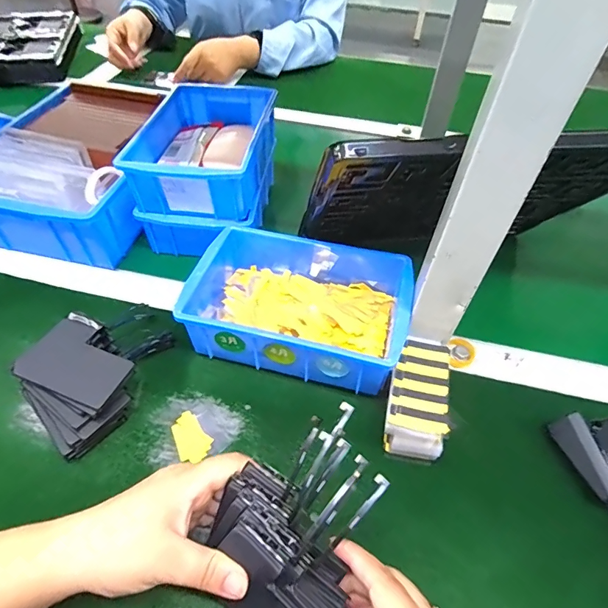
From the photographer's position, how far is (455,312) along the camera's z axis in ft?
1.136

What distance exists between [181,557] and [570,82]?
32.9cm

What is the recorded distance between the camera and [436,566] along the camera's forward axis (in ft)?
0.977

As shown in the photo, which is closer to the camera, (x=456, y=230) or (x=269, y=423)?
(x=456, y=230)

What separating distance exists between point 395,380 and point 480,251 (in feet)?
0.409

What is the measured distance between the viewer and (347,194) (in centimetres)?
35.2

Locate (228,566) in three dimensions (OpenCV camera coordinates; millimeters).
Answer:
(-44, 152, 240)

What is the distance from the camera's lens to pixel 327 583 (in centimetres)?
24.9

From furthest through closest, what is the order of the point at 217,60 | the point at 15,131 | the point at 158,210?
the point at 217,60
the point at 15,131
the point at 158,210

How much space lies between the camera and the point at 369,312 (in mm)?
414

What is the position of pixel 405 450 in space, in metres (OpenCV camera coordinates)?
(0.081, 0.117, 0.332)

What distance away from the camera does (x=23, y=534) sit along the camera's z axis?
240 mm

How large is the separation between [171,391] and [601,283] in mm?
540

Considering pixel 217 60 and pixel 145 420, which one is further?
pixel 217 60

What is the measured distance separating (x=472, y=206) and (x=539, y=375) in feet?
0.717

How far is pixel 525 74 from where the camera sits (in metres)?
0.210

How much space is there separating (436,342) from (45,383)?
12.96 inches

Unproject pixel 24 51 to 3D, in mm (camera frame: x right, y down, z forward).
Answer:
(-545, -493, 809)

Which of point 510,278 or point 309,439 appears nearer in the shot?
point 309,439

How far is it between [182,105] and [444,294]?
16.49 inches

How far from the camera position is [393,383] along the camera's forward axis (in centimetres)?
34.7

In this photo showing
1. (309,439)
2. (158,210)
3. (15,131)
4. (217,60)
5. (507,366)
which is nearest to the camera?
(309,439)

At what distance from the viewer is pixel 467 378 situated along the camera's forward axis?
395mm
